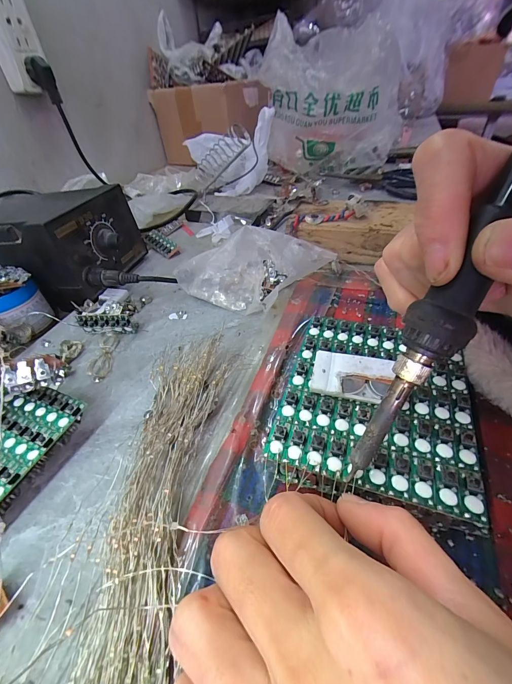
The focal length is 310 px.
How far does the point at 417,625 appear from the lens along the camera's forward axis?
0.214 feet

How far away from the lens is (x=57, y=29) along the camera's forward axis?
0.459 metres

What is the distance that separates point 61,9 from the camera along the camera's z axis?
0.463 meters

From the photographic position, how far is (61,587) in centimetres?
14.3

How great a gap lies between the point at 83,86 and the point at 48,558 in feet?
2.278

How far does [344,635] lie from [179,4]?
959mm

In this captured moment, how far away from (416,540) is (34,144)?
0.637 metres

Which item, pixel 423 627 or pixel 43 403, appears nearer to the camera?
pixel 423 627

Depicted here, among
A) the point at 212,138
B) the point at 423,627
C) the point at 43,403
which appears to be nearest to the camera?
the point at 423,627

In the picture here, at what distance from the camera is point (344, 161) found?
555mm

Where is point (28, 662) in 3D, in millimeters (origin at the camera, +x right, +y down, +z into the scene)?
(-92, 129, 125)

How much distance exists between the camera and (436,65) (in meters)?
1.095

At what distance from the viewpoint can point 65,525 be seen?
162 millimetres

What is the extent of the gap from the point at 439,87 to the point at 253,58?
854mm

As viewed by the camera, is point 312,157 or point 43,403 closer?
point 43,403

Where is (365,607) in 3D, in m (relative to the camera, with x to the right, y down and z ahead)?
(0.024, 0.059, 0.068)

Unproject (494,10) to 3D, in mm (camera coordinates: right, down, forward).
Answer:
(899, -1248, 1178)

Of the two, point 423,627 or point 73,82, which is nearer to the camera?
point 423,627

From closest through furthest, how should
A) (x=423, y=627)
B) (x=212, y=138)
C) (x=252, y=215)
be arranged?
(x=423, y=627) < (x=252, y=215) < (x=212, y=138)

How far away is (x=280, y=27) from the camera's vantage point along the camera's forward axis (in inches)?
19.52

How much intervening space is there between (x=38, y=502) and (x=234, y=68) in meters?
0.824

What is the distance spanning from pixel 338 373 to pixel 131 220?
30.6 cm

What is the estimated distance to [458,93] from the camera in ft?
3.856
